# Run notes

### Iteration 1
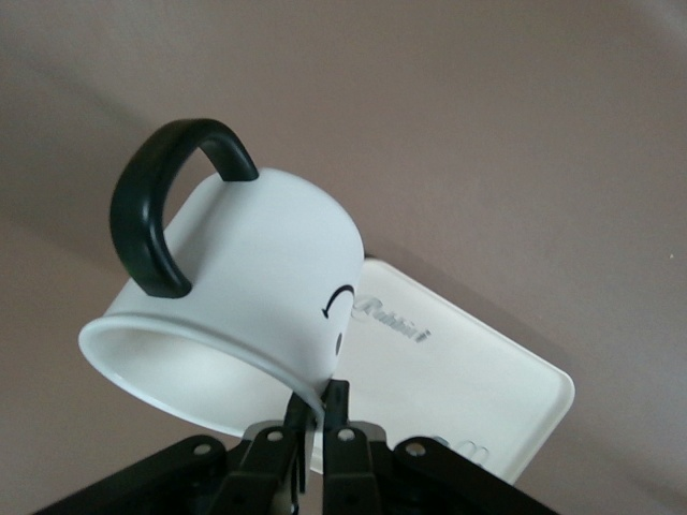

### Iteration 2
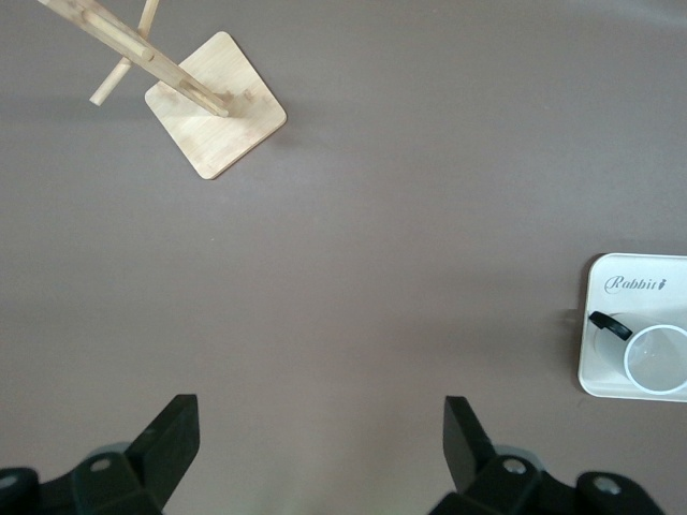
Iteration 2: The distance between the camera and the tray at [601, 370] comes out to 24.6 inches.
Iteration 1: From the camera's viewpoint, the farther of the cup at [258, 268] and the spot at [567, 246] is the spot at [567, 246].
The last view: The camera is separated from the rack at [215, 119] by 24.5 inches.
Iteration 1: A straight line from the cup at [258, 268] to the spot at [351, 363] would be 11.4 inches long.
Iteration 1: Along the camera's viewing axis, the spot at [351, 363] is 16.2 inches out.
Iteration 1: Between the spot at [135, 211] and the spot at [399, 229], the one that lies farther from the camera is the spot at [399, 229].
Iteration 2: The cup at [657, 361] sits 22.9 inches from the camera.
